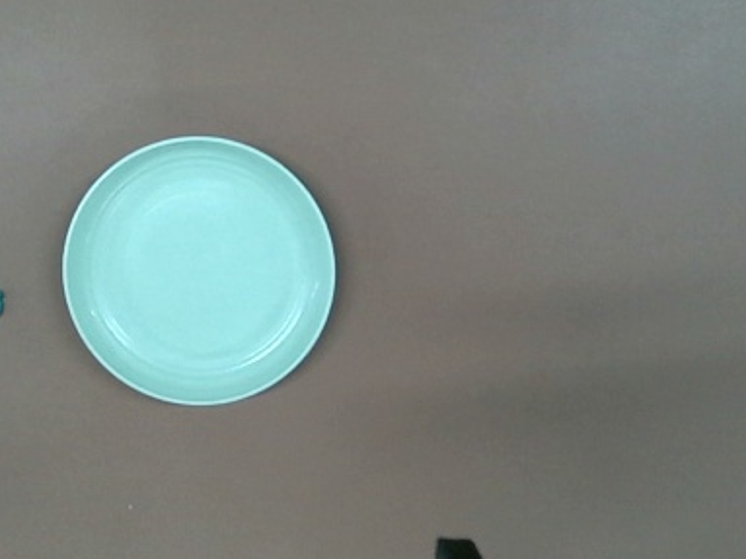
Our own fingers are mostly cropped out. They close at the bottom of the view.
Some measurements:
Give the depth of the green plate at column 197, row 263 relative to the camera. It's roughly 573 mm from the lens.
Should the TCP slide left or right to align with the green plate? I'm going with left.
